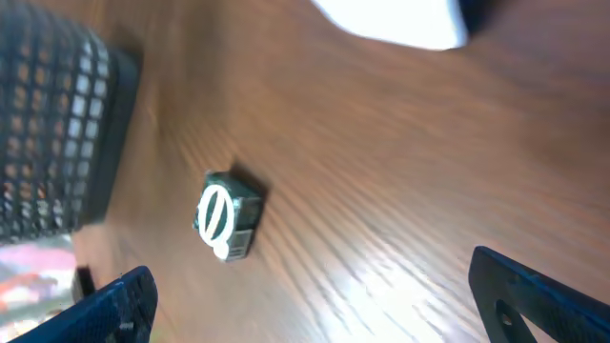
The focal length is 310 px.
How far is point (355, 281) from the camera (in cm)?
20.7
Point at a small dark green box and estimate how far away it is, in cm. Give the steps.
Pixel: (230, 209)
Opposite edges: (216, 255), (237, 180)
Size in pixels = √((237 − 216)² + (255 − 180)²) = 78 px
Real size ≈ 7.0 cm
Depth = focal length × real size / size in pixels = 310 × 7.0 / 78 = 27.8 cm
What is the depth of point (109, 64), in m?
0.471
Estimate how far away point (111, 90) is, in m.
0.481
